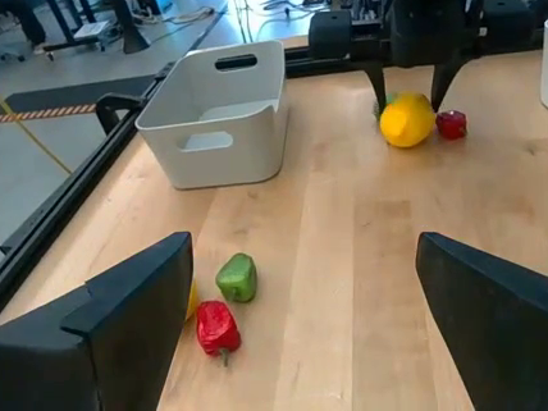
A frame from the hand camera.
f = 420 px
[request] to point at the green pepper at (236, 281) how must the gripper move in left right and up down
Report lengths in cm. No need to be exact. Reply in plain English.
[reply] It needs 4 cm to the left and 12 cm down.
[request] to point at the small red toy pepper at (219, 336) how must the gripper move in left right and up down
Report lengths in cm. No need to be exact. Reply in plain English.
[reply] It needs 5 cm to the left and 13 cm down.
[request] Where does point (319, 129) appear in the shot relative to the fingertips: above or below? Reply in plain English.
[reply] Point (319, 129) appears above the fingertips in the shot.
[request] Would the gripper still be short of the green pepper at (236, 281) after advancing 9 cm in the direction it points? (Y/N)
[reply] Y.
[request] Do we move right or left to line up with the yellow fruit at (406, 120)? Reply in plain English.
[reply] That's right.
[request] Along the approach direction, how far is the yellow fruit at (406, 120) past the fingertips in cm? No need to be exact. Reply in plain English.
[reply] 31 cm forward.
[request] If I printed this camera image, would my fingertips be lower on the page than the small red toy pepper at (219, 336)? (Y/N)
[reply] N.
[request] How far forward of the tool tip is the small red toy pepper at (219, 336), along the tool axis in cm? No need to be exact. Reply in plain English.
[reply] 13 cm from the fingertips.
